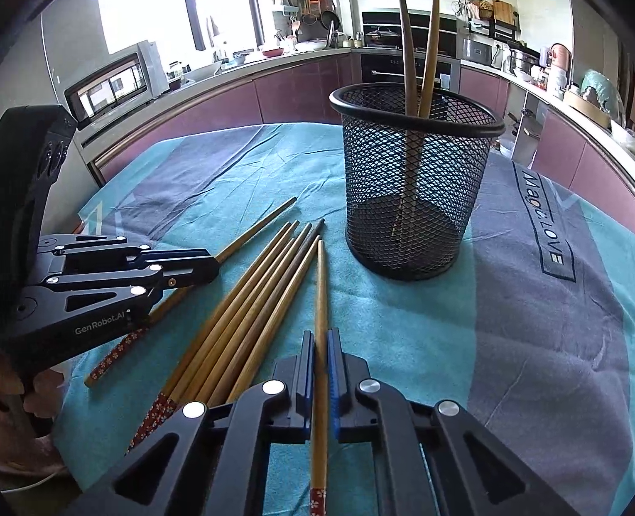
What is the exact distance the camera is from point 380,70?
1681mm

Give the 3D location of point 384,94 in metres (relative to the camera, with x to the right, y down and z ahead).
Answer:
(0.042, -0.104, 0.133)

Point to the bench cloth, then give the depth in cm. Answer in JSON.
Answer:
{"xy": [524, 300], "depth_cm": 12.6}

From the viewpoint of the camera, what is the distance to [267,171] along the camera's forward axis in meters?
0.257

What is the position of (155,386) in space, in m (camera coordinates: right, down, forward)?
(-0.098, 0.075, 0.116)

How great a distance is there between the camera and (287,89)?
1106mm

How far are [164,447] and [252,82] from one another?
1156 mm

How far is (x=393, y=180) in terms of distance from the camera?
0.361ft

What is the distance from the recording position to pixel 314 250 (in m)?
0.172

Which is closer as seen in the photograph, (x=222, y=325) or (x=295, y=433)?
(x=295, y=433)

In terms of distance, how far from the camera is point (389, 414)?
0.062 meters

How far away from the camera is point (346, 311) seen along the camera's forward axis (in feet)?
0.461

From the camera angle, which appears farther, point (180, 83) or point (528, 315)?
point (180, 83)

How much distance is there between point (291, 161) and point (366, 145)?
17.4cm

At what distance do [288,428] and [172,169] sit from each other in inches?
14.36

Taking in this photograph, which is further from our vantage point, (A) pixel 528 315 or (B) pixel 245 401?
(A) pixel 528 315

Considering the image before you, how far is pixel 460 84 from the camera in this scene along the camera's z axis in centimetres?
146.3

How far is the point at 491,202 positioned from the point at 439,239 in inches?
4.65

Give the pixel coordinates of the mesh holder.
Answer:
(416, 187)
